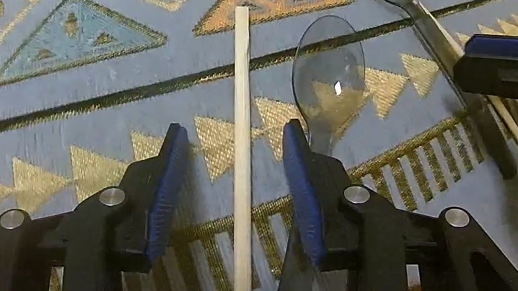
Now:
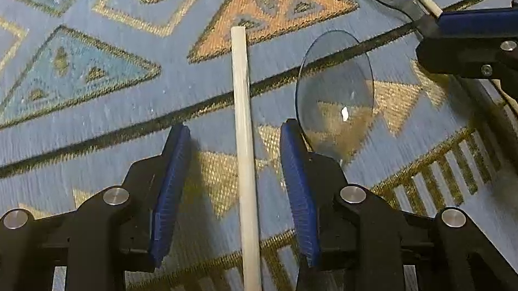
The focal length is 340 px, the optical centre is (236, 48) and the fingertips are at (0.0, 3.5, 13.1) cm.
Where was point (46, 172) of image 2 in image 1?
[45, 127]
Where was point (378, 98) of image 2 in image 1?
[369, 83]
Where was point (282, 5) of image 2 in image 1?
out of view
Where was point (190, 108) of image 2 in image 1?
[192, 76]
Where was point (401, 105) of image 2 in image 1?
[389, 91]
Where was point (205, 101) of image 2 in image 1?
[207, 71]
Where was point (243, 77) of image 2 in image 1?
[243, 54]
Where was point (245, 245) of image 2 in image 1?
[237, 215]
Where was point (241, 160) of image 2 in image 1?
[238, 130]
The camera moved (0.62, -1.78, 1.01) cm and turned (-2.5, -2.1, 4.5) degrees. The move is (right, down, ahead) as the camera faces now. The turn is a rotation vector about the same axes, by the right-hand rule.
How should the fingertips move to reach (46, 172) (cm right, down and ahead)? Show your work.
In image 1: (45, 127)
Lens distortion: too large to triangulate
Depth by eye ~ 12.1 cm
Right of the camera ~ -8.1 cm
Down from the camera ~ 5.3 cm
From the fingertips = (right, down, depth) - fingertips = (-8.1, 5.3, 12.1) - (0.0, 3.5, 13.1) = (-8.1, 1.8, -1.0) cm
Between the fingers? no
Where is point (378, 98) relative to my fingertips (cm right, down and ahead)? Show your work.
In image 1: (369, 83)
Lens distortion: large, but it mostly cancels out here
Corrected for the turn = (369, 83) rotated by (2.5, 2.1, -4.5) degrees = (385, 57)
Shift in y = 57 - 98 = -41 px
Pixels from centre = 57 - 48 = 9 px
Depth = (focal length * move down - pixels from centre * move ahead) / shift = (340 * (-1.78) - 9 * 1.01) / (-41) = (-605.2 - 9.09) / (-41) = -614.29 / (-41) = 15.0 cm
Right of the camera ~ 6.7 cm
Down from the camera ~ 2.4 cm
From the fingertips = (right, down, depth) - fingertips = (6.7, 2.4, 15.0) - (0.0, 3.5, 13.1) = (6.7, -1.1, 1.9) cm
Between the fingers? no
